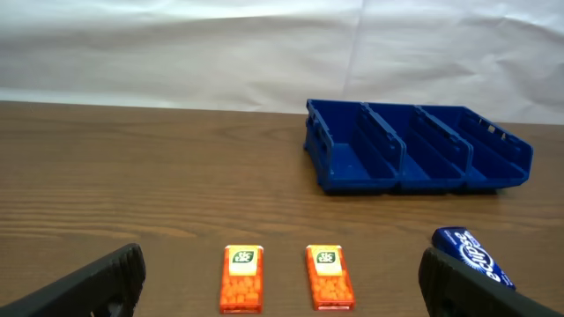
With the least rotation, the arm should get the blue tray seen at (382, 146) off the edge of the image. Should the camera yaw right or left?
[A] left
[B] right
A
To keep clear of the blue candy packet seen at (453, 239), which way should the gripper head, right or left, from the camera's view?
[A] left
[B] right
A
If one sentence says the blue tray seen at (382, 146) is not left of centre and another says the blue tray seen at (382, 146) is not right of centre, which sentence is wrong, the second or the first?
[A] the second
[B] the first
A
